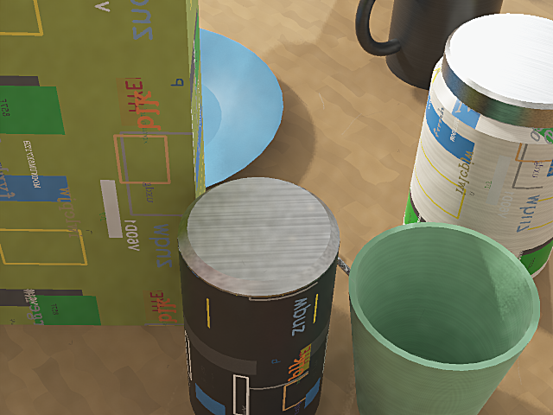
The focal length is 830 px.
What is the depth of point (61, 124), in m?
0.351
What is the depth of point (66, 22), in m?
0.316
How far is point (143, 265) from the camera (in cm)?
41.5
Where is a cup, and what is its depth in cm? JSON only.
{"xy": [436, 319], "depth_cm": 42.0}
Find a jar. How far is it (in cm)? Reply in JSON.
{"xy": [491, 137], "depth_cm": 39.7}
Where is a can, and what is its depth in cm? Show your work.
Location: (257, 296)
Edges: (181, 296), (333, 296)
Apparent span = 333 - 181 = 152 px
Real span ≈ 6.3 cm
Distance = focal length · real span / apparent span = 830 · 6.3 / 152 = 34.4 cm
